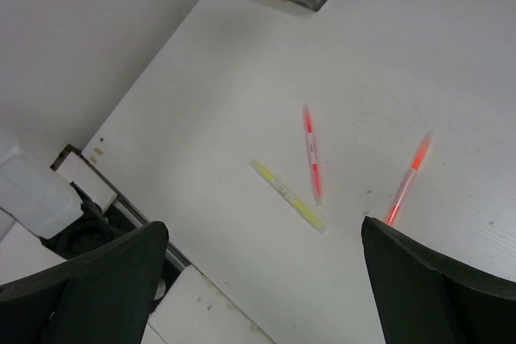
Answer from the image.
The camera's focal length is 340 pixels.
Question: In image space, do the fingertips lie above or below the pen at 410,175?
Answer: In the picture, the fingertips are below the pen at 410,175.

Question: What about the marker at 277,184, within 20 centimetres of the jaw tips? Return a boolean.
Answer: false

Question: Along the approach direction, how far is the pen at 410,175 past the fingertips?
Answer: 6.9 inches.

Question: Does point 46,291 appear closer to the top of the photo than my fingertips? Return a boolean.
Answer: False.

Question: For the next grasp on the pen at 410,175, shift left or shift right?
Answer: Going by the photo, right.

